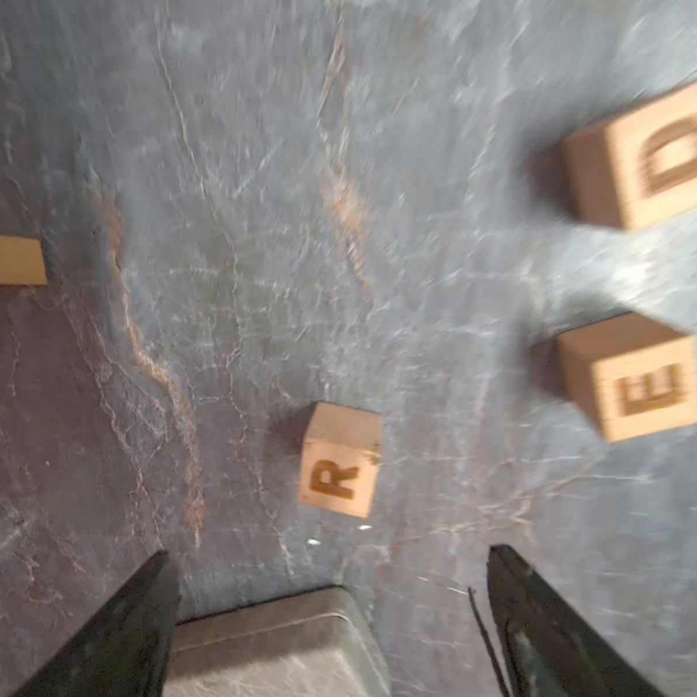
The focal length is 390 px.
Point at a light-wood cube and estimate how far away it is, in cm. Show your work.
Location: (656, 161)
Opposite edges: (642, 106), (682, 211)
Span in pixels = sqrt((682 - 642)**2 + (211 - 106)**2) = 112 px
Actual span ~ 3.1 cm
Distance from the camera = focal length * actual span / span in pixels = 390 * 3.1 / 112 = 10.8 cm
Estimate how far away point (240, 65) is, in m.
0.14
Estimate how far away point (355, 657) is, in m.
0.19
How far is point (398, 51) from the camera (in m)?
0.14
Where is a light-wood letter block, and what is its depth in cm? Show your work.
Location: (342, 446)
Opposite edges: (302, 451), (378, 467)
Span in pixels = sqrt((378 - 302)**2 + (467 - 451)**2) = 78 px
Actual span ~ 3.0 cm
Distance from the camera = focal length * actual span / span in pixels = 390 * 3.0 / 78 = 15.0 cm
